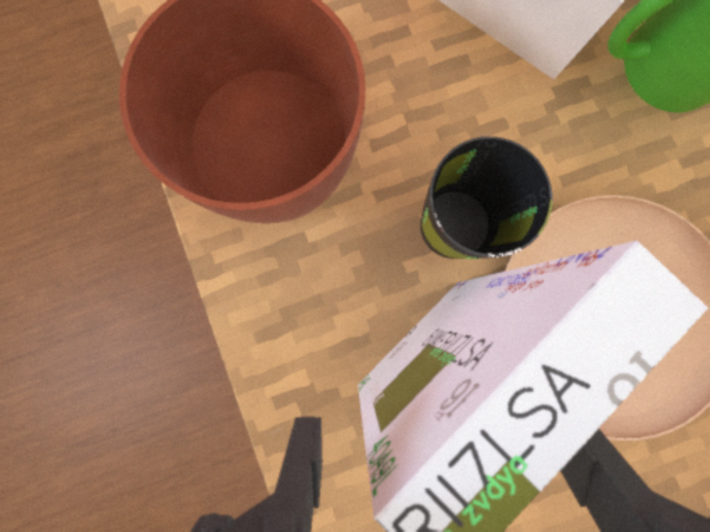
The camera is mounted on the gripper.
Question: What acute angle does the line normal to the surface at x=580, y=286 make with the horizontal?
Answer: 0 deg

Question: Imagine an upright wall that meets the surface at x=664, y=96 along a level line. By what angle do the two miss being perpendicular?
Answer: 86 deg

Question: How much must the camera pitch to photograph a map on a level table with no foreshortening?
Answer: 5 deg

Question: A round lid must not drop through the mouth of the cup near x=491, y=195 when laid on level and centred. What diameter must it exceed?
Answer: 58 mm

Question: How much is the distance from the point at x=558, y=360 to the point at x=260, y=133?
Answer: 248 mm

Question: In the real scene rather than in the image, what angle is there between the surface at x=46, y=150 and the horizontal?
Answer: 0 deg

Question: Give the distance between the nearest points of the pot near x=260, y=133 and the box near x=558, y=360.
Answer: 93 mm

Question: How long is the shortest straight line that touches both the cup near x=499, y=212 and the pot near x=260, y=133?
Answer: 43 mm

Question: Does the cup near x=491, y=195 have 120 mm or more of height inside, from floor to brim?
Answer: no

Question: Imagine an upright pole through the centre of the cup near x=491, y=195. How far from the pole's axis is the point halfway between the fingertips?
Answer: 104 mm

